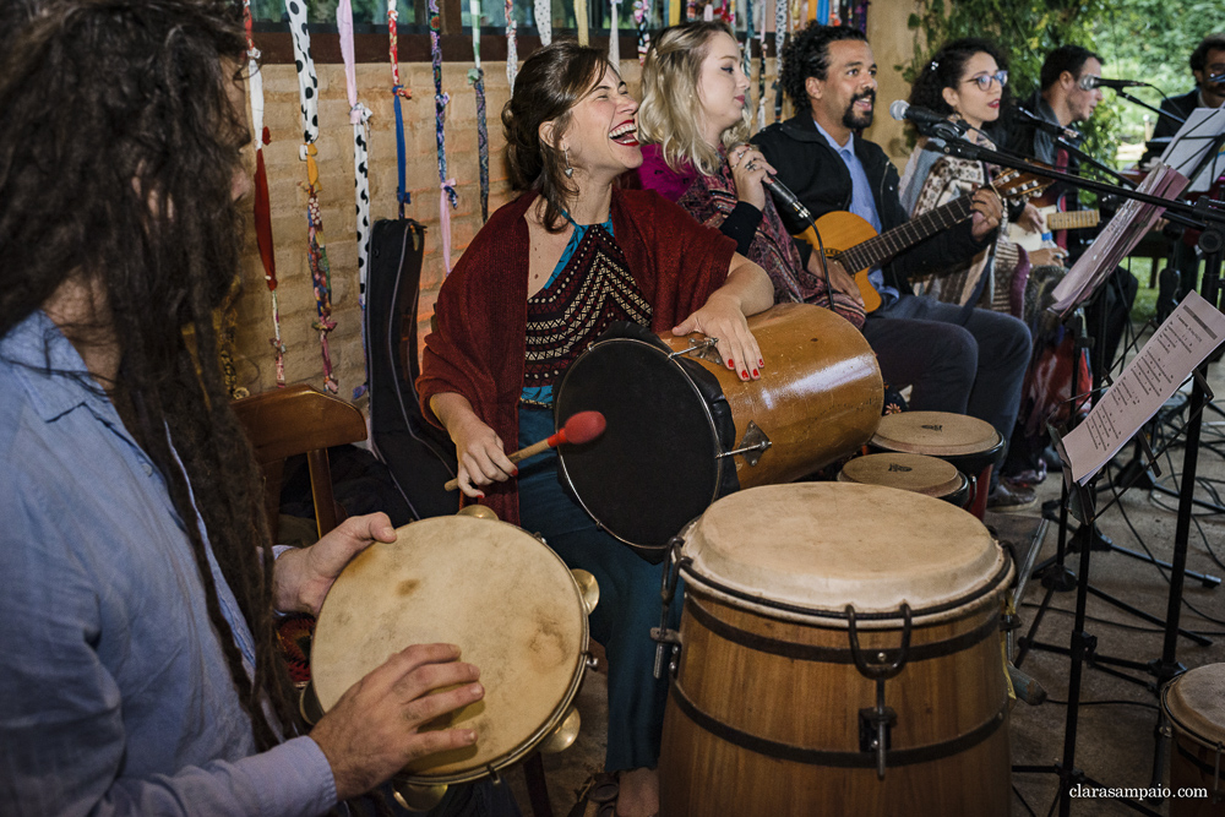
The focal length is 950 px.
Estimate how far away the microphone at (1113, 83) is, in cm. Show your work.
Edge pixels: (1078, 84), (1151, 84)
True span across the view ~ 22.9 cm
Apparent span = 1151 - 1078 = 73 px
Distance from the camera = focal length * true span / apparent span = 950 * 22.9 / 73 = 298.0 cm
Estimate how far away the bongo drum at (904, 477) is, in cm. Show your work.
Edge pixels: (845, 463), (969, 491)
True span across the view ~ 32.9 cm
Apparent span = sqrt((969 - 845)**2 + (491 - 463)**2) = 127 px
Distance from the camera = focal length * true span / apparent span = 950 * 32.9 / 127 = 246.1 cm
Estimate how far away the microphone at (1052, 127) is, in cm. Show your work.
Edge pixels: (1016, 108), (1083, 138)
True span across the view ~ 22.9 cm
Apparent span = sqrt((1083 - 1016)**2 + (138 - 108)**2) = 73 px
Distance from the camera = focal length * true span / apparent span = 950 * 22.9 / 73 = 298.0 cm
